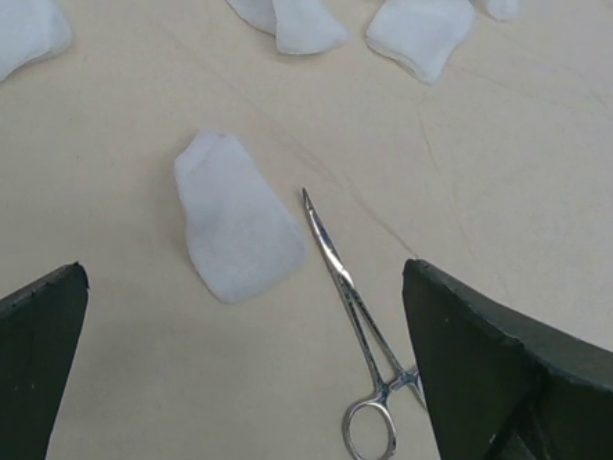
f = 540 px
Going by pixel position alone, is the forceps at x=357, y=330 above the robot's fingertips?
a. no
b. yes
a
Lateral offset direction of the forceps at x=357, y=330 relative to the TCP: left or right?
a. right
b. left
a
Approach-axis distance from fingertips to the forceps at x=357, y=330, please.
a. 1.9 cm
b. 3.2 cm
b
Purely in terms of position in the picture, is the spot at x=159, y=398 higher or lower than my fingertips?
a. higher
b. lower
b
